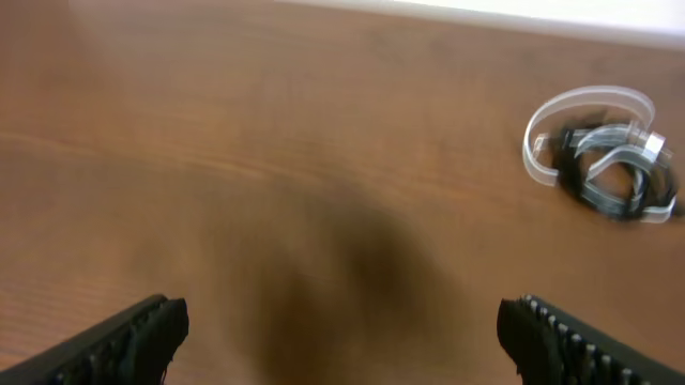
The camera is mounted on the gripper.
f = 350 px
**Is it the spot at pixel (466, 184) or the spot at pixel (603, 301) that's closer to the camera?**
the spot at pixel (603, 301)

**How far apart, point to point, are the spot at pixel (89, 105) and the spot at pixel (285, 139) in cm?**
~21.0 centimetres

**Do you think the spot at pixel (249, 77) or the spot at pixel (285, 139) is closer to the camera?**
the spot at pixel (285, 139)

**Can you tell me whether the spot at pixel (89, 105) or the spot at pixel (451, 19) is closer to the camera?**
the spot at pixel (89, 105)

